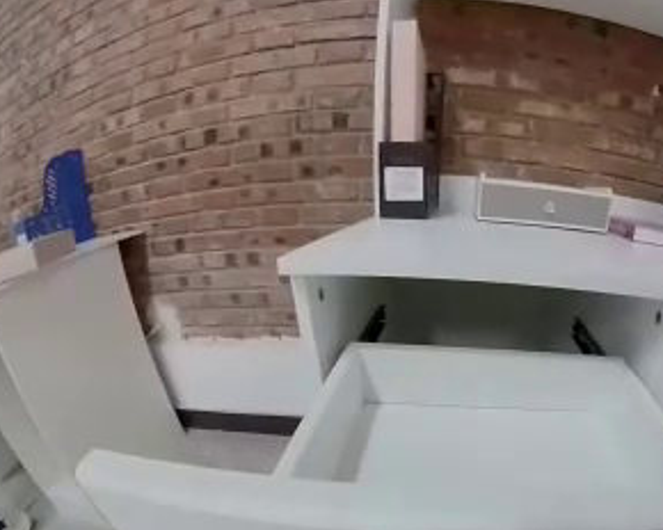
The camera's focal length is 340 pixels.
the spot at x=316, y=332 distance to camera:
0.367 m
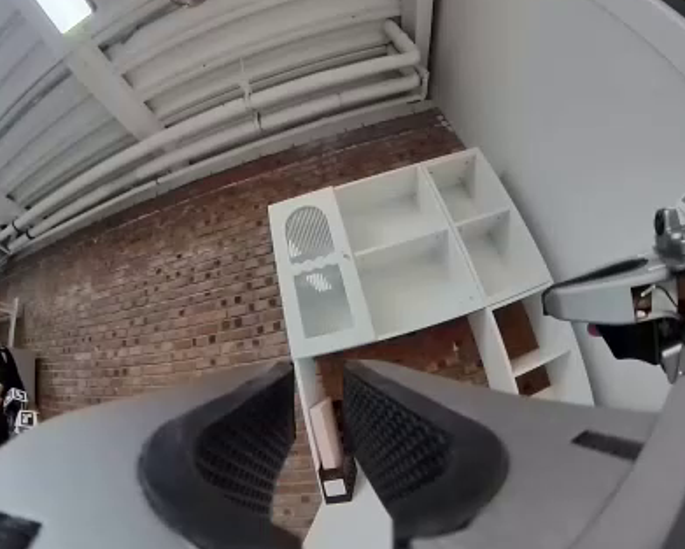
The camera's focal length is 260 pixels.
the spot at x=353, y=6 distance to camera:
1.069 m
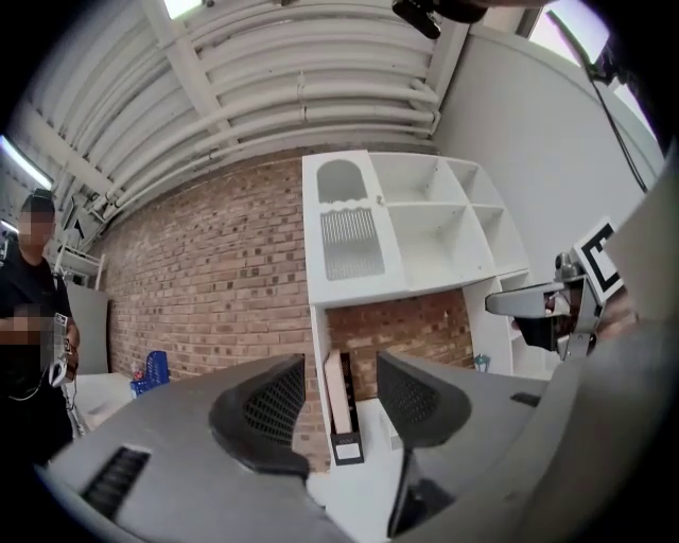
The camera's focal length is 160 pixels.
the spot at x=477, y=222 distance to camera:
0.540 m
